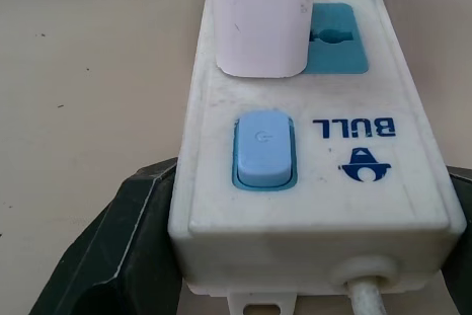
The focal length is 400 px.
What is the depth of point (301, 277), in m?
0.078
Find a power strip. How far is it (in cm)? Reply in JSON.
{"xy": [361, 203], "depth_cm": 7.4}
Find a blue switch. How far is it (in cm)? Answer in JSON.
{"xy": [263, 137], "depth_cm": 7.9}
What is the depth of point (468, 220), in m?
0.075
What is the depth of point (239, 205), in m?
0.073
